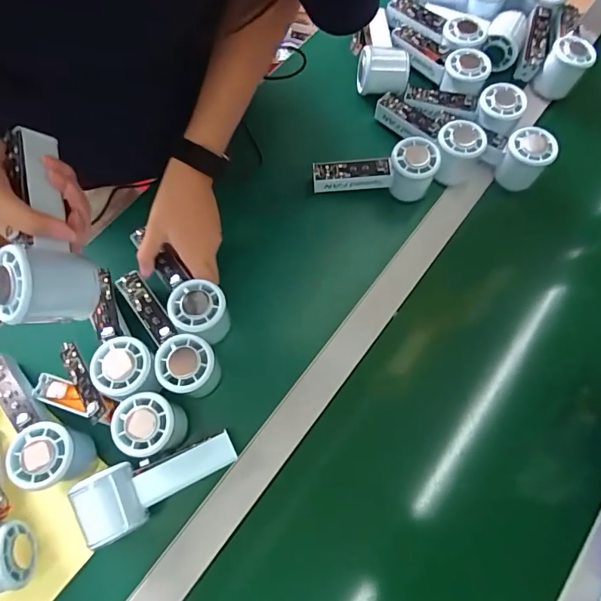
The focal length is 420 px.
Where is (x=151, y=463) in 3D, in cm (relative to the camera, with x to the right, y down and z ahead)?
(-14.6, 16.0, 41.2)

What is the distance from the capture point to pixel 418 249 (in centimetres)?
54.0

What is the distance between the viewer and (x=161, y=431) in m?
0.390

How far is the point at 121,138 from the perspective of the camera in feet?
1.489

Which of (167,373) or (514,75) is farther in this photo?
(514,75)

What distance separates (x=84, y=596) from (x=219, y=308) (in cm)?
29.9

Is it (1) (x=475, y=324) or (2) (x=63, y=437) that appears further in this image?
(1) (x=475, y=324)

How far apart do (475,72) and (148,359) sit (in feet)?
1.752

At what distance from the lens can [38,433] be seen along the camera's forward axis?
38.5 centimetres

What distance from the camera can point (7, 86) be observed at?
1.167ft

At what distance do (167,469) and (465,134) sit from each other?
51.1 cm

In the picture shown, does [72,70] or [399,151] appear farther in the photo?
[399,151]

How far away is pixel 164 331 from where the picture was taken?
434 mm

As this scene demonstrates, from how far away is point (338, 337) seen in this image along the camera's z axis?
494mm

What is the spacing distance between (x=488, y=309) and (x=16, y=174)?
1.029 m

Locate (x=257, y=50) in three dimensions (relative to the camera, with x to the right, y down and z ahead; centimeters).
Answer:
(-4.1, -23.3, 40.5)

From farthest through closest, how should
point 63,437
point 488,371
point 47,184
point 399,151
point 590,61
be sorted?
point 488,371, point 590,61, point 399,151, point 63,437, point 47,184

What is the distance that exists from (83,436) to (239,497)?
17.0 centimetres

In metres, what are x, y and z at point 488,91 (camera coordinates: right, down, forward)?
(0.240, -0.265, 0.551)

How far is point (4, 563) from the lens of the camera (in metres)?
0.351

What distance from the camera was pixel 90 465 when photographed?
0.420 metres

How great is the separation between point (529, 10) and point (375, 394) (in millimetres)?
838

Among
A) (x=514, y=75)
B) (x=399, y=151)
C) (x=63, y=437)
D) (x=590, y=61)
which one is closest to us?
(x=63, y=437)
